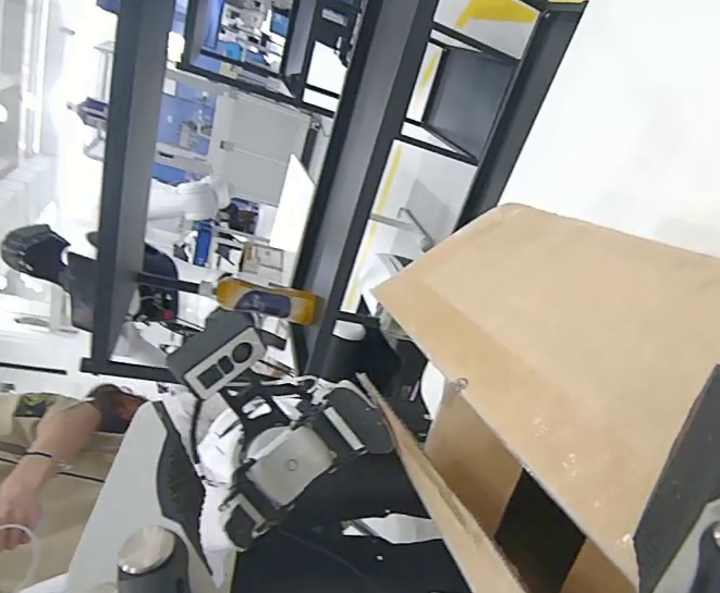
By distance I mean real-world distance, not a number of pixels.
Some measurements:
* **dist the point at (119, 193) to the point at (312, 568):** 0.702 meters
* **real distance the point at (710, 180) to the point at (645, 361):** 0.285 meters
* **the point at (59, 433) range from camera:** 0.920 meters
